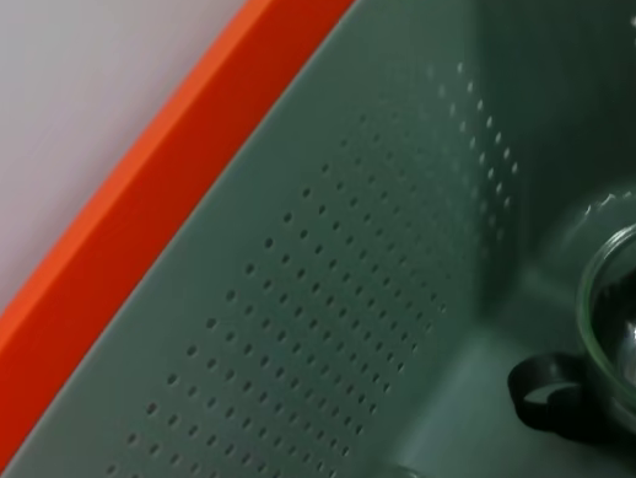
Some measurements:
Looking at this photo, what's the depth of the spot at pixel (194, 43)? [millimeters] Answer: 224 millimeters
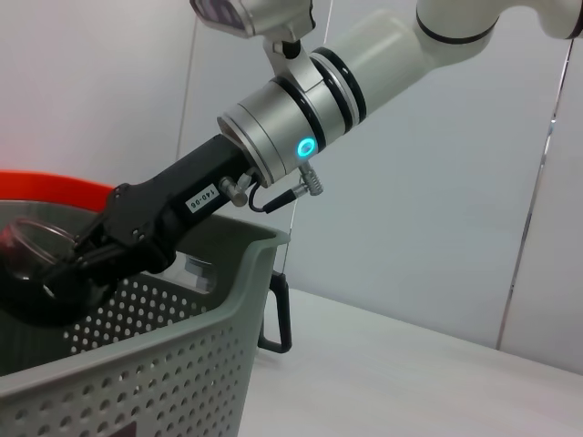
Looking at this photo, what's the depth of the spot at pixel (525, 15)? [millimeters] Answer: 836 millimeters
